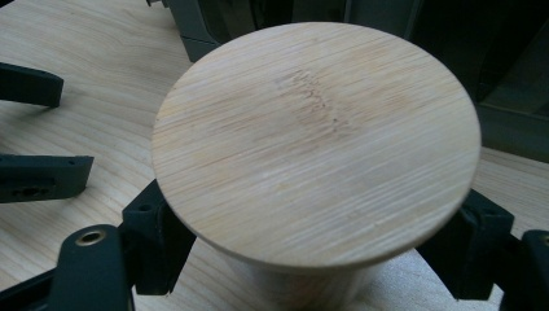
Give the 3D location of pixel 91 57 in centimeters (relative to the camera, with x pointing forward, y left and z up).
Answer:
(23.9, 15.6, 8.3)

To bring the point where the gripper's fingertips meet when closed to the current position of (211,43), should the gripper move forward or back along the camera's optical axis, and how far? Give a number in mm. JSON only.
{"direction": "forward", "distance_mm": 66}

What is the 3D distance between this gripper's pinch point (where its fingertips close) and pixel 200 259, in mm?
62

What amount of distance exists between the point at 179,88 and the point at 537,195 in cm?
16.5

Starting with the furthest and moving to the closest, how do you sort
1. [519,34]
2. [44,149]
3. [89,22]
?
1. [89,22]
2. [44,149]
3. [519,34]

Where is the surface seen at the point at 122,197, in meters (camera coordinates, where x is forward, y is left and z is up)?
(0.154, 0.083, -0.023)

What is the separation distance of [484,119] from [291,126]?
127mm

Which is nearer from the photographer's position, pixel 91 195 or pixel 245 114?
pixel 245 114

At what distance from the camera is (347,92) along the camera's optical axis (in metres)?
0.06

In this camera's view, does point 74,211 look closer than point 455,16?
No

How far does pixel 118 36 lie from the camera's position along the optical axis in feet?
0.83

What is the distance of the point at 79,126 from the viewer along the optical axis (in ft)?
0.63

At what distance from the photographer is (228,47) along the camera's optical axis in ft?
0.22

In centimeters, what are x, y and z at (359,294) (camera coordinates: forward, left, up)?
(11.5, -3.5, -5.7)

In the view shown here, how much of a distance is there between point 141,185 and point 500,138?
0.19m

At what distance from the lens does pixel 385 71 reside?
0.06m

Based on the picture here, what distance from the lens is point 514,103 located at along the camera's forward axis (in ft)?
0.39

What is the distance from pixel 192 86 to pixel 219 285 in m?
0.10

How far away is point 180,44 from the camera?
0.775 ft

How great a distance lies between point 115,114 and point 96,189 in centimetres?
6.0

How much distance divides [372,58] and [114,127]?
18.0cm

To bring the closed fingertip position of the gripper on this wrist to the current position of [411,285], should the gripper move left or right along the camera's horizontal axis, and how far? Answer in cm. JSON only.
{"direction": "right", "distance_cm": 4.7}

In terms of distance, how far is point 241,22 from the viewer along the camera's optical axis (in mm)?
150

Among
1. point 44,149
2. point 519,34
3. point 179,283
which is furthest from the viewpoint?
point 44,149

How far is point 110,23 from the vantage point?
0.27m

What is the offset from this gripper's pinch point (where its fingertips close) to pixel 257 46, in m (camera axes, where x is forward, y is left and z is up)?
(-0.047, 0.013, 0.032)
